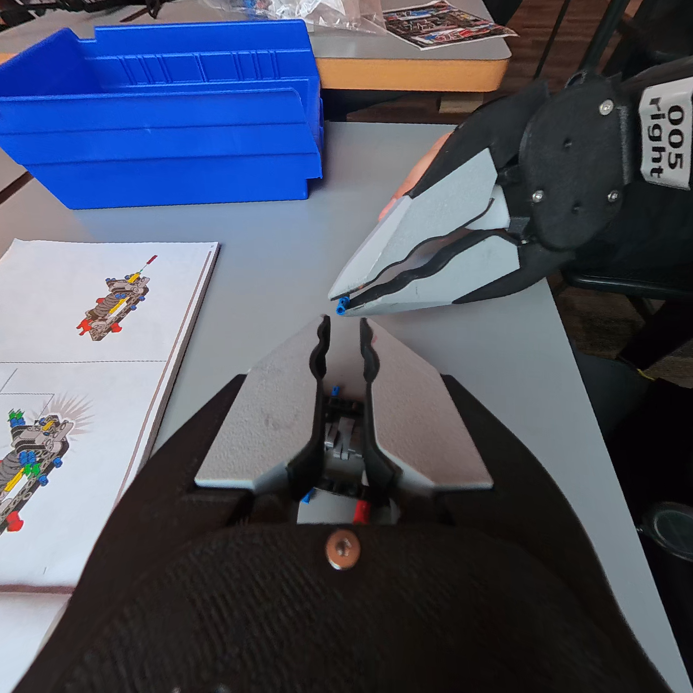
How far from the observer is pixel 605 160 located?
0.458ft

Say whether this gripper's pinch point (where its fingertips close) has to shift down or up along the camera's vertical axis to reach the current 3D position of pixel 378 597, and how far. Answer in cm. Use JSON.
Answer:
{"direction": "down", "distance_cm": 5.3}

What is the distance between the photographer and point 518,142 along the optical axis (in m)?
0.135

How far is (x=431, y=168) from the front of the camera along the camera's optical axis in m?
0.135

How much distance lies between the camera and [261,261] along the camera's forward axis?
0.274 metres

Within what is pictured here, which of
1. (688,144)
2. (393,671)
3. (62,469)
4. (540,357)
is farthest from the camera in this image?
(540,357)

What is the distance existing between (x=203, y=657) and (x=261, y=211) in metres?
0.341

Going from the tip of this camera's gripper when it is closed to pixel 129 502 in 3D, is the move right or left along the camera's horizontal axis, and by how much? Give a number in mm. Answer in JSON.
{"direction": "left", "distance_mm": 45}

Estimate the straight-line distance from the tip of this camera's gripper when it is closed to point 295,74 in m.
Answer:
0.414

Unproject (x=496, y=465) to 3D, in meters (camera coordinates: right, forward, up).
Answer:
(0.035, 0.068, -0.028)

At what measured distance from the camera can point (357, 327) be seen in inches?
9.15

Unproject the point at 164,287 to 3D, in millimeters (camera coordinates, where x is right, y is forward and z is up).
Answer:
(-158, 252, 51)

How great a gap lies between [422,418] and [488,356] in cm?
16.1

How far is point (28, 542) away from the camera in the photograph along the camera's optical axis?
155 millimetres

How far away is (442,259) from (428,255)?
127mm

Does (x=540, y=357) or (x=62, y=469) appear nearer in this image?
(x=62, y=469)

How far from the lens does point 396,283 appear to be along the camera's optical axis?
0.162m

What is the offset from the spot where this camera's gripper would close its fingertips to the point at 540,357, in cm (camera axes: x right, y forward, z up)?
(14.4, 6.4, -2.3)

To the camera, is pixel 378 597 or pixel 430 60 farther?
pixel 430 60

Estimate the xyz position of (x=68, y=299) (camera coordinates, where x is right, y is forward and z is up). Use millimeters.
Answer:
(-235, 246, 39)

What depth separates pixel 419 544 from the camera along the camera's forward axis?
0.166 ft

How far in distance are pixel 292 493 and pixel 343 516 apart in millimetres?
110

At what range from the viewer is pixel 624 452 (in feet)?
0.841

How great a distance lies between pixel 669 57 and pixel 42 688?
1.001 meters

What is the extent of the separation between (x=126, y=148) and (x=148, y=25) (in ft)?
0.684

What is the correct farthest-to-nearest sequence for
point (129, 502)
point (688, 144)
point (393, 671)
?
point (688, 144)
point (129, 502)
point (393, 671)

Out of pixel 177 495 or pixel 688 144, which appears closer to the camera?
pixel 177 495
